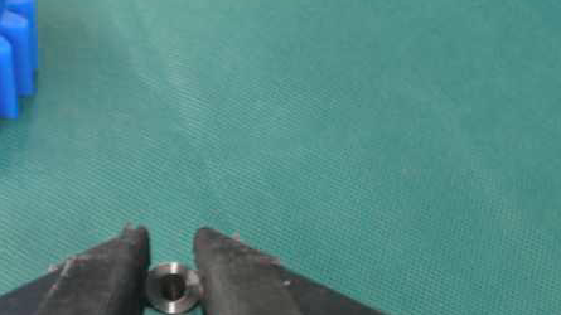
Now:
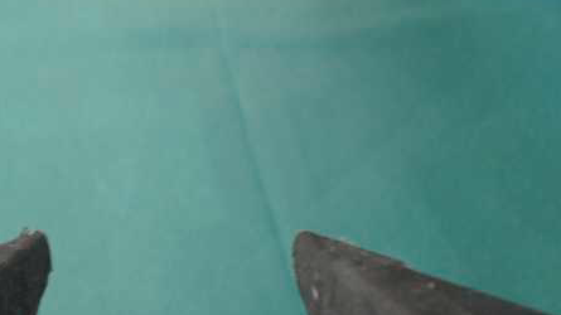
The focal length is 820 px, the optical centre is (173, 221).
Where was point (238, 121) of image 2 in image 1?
out of view
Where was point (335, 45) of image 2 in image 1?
out of view
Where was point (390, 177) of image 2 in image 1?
out of view
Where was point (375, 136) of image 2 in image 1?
out of view
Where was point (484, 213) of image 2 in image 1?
out of view
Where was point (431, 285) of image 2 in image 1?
on the gripper
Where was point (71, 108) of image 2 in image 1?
out of view
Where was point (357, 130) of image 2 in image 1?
out of view
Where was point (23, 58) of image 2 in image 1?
out of view
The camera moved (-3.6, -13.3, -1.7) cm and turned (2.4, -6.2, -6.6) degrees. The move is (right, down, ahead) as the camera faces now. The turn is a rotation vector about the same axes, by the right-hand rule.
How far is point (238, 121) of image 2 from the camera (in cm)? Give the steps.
Same point in image 1: out of view, so can't triangulate
Estimated depth ≈ 36.1 cm
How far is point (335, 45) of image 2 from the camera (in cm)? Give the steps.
Same point in image 1: out of view, so can't triangulate
Estimated depth ≈ 39.0 cm
